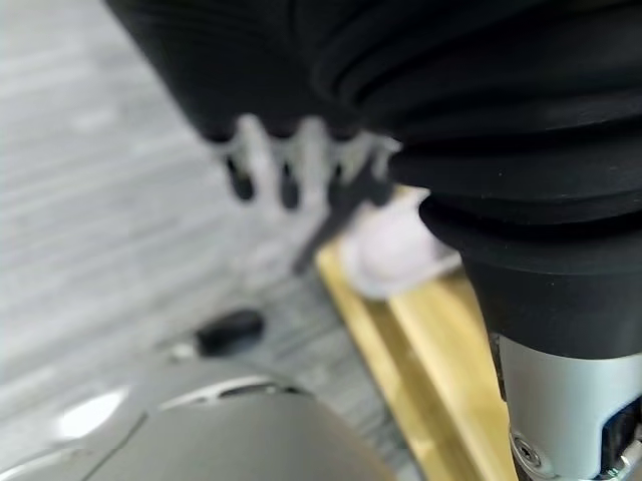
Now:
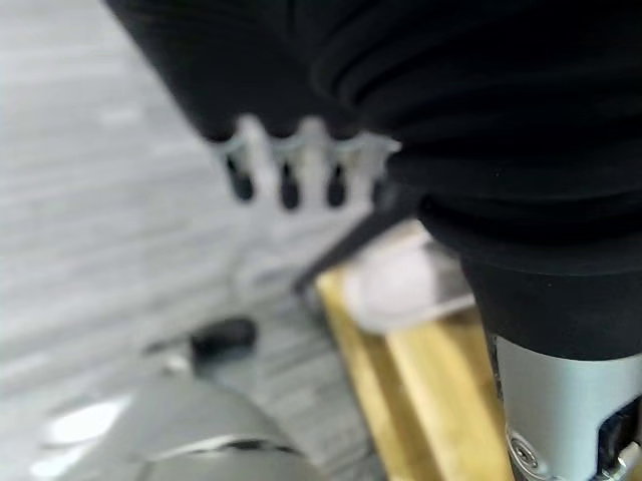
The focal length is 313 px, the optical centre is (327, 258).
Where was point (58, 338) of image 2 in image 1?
[65, 349]
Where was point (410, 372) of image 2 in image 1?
[418, 331]
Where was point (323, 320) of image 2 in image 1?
[327, 296]
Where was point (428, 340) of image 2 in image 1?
[432, 298]
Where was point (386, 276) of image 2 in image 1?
[383, 239]
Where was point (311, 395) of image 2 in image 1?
[323, 372]
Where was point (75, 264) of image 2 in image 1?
[70, 273]
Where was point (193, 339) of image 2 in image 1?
[199, 334]
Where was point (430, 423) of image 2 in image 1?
[443, 377]
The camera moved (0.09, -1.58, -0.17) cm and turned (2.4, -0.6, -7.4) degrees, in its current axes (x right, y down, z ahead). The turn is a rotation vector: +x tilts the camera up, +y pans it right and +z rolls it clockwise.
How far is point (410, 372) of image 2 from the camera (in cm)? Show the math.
Match in image 1: (418, 331)
Lens distortion: small
Without the rotation = (418, 331) rotated by (-2.4, 0.6, 7.4) degrees = (411, 357)
Shift in y = 357 - 372 = -15 px
Pixels from centre = 357 - 258 = 99 px
Depth = (focal length * move down - pixels from centre * move ahead) / shift = (313 * (-1.58) - 99 * (-0.17)) / (-15) = (-494.54 - (-16.83)) / (-15) = -477.71 / (-15) = 31.8 cm
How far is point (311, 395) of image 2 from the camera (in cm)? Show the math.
Match in image 1: (323, 372)
Lens distortion: small
Without the rotation = (323, 372) rotated by (-2.4, 0.6, 7.4) degrees = (310, 386)
Shift in y = 386 - 395 = -9 px, too small to triangulate
Depth by eye: about 56.0 cm
